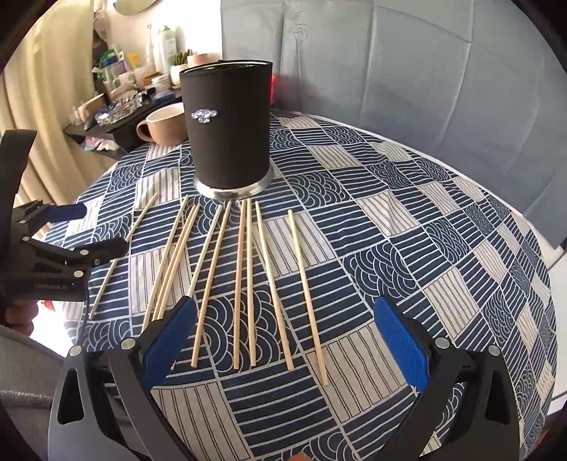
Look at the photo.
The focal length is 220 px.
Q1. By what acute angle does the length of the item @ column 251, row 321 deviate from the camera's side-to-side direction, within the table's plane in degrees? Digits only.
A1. 84

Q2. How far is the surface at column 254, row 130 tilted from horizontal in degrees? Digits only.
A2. 89

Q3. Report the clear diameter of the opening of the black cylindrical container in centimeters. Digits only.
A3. 9.8

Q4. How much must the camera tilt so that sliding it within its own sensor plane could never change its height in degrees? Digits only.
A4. 40

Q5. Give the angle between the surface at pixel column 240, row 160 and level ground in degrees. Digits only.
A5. 90

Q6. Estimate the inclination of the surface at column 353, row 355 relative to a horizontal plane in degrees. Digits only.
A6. 0

